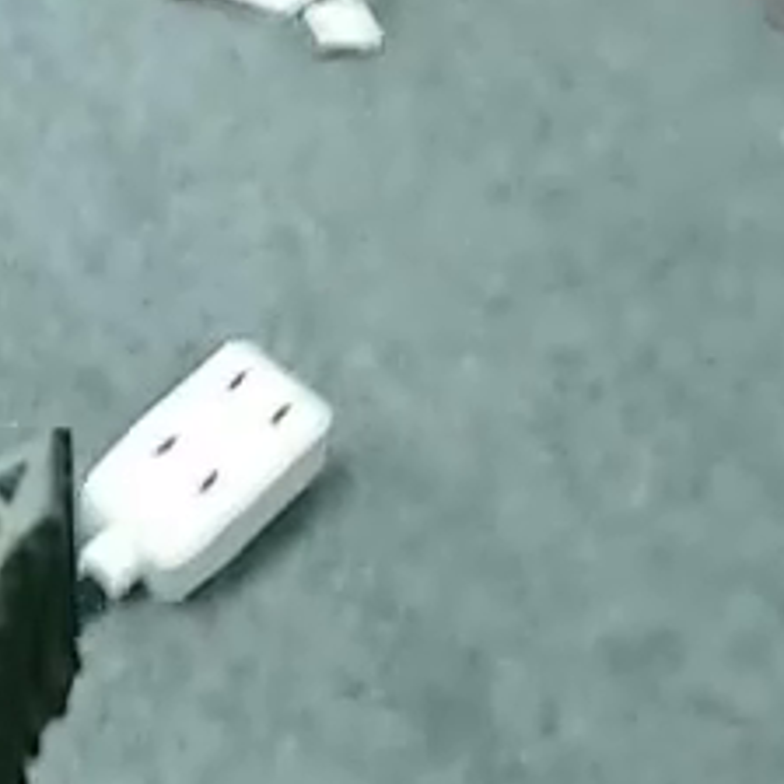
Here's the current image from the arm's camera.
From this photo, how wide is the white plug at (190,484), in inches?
~1.3 in
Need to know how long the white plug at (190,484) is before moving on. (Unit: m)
~0.059 m
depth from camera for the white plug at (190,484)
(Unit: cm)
~31.7 cm
